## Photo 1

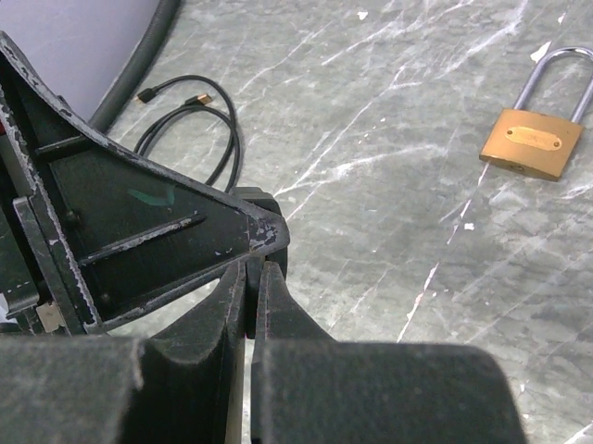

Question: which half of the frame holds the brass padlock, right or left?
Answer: Right.

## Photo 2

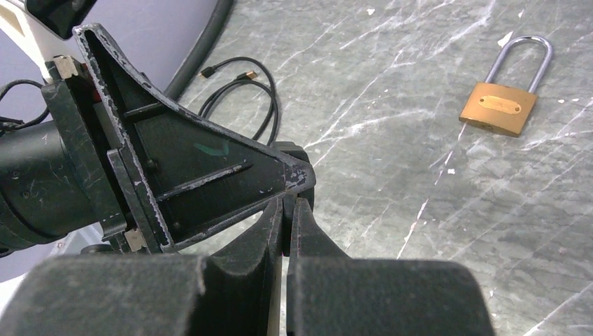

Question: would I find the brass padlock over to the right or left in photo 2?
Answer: Right.

